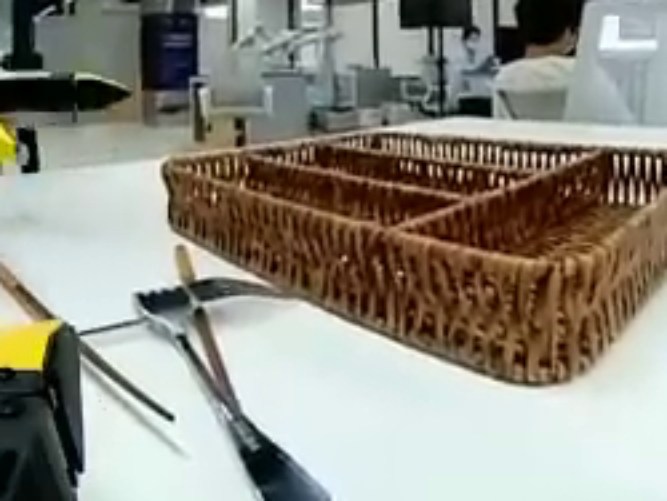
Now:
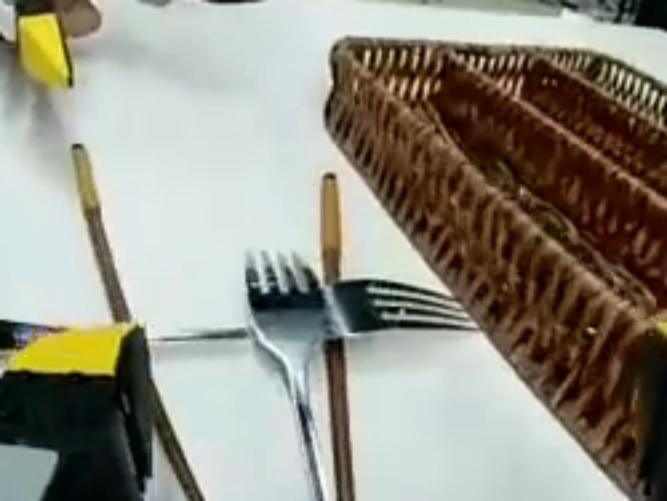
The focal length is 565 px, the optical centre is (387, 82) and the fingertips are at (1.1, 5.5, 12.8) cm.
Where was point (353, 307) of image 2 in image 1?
[207, 296]
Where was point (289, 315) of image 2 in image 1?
[167, 308]
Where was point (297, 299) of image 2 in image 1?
[170, 297]
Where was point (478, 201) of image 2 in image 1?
[273, 211]
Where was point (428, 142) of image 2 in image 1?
[241, 196]
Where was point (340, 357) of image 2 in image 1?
[204, 320]
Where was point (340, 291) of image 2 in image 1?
[197, 290]
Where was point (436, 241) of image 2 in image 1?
[258, 260]
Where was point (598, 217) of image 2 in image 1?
[376, 215]
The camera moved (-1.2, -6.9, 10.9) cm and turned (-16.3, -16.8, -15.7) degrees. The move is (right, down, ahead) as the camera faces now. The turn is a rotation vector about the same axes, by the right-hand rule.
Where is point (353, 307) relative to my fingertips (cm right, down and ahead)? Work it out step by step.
In image 1: (207, 296)
Lens distortion: noticeable, but triangulation still works here
Corrected for the turn = (207, 296) rotated by (16.3, 16.8, 15.7) degrees = (358, 92)
Shift in y = 92 − 307 = -215 px
Pixels from centre = 92 − 82 = 10 px
Depth = (focal length × move down − pixels from centre × move ahead) / shift = (565 × (-6.9) − 10 × 10.9) / (-215) = (-3898.5 − 109) / (-215) = -4007.5 / (-215) = 18.6 cm
Right of the camera ≈ -1.2 cm
Down from the camera ≈ 7.9 cm
Offset = (right, down, depth) − fingertips = (-1.2, 7.9, 18.6) − (1.1, 5.5, 12.8) = (-2.3, 2.4, 5.8) cm
If I closed now, would that point be between the fingertips? no
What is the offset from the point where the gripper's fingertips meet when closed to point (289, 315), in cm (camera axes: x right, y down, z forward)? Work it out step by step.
In image 1: (167, 308)
Lens distortion: noticeable, but triangulation still works here
Corrected for the turn = (167, 308) rotated by (16.3, 16.8, 15.7) degrees = (324, 91)
Shift in y = 91 − 315 = -224 px
Pixels from centre = 91 − 82 = 9 px
Depth = (focal length × move down − pixels from centre × move ahead) / shift = (565 × (-6.9) − 9 × 10.9) / (-224) = (-3898.5 − 98.1) / (-224) = -3996.6 / (-224) = 17.8 cm
Right of the camera ≈ -3.3 cm
Down from the camera ≈ 8.0 cm
Offset = (right, down, depth) − fingertips = (-3.3, 8.0, 17.8) − (1.1, 5.5, 12.8) = (-4.4, 2.5, 5.0) cm
If I closed now, would that point be between the fingertips? no
